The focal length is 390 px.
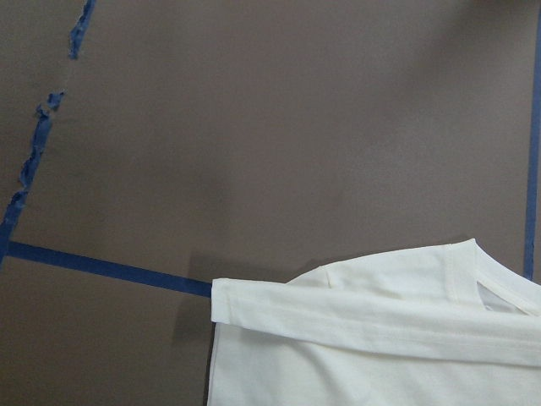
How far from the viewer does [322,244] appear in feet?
0.98

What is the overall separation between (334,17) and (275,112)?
10.6 centimetres

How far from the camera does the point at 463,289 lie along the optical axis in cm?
31.1

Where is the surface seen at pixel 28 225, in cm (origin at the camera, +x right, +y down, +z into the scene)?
(-16.4, 1.4, 26.5)

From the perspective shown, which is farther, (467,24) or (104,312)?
(467,24)

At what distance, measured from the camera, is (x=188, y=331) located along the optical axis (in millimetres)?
271

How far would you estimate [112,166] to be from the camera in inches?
11.11

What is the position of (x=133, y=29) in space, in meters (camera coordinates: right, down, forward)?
(-0.107, -0.136, 0.304)

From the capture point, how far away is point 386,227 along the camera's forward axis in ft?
1.02

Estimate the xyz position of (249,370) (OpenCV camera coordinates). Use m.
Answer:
(-0.015, 0.115, 0.273)

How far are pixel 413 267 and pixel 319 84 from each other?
6.53 inches

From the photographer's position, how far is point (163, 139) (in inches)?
11.50

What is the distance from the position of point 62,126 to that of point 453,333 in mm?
327

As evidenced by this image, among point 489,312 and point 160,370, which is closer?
point 160,370

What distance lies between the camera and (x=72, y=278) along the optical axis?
0.865ft

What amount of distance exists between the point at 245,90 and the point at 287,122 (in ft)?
0.14

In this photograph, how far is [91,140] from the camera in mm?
283

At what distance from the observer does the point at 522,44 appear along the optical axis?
14.66 inches

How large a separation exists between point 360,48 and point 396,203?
5.39 inches

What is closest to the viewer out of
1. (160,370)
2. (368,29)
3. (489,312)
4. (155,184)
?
(160,370)

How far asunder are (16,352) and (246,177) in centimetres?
19.1

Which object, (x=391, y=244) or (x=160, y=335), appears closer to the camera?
(x=160, y=335)

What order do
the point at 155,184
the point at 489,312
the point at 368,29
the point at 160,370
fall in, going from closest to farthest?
the point at 160,370, the point at 155,184, the point at 489,312, the point at 368,29
